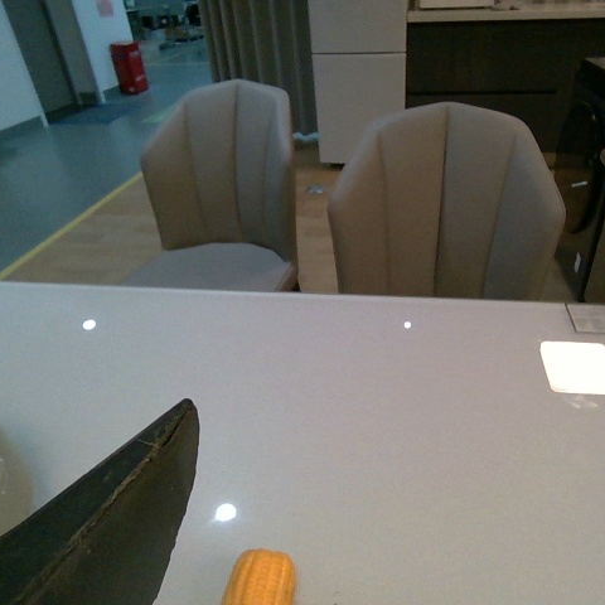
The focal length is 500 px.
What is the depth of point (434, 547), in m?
0.450
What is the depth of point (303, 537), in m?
0.454
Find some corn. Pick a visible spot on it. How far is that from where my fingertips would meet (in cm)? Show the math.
Where the fingertips would meet: pixel (402, 421), depth: about 10.0 cm
Corn: pixel (264, 574), depth: about 37.7 cm
Forward = object depth - fingertip depth = 37.7 - 10.0 = 27.7 cm
Right of the fingertips: about -8.3 cm
Down from the fingertips: about 17.8 cm
Distance = sqrt(forward^2 + right^2 + down^2) = sqrt(27.7^2 + (-8.3)^2 + 17.8^2) = 34.0 cm
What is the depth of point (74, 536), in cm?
6.5
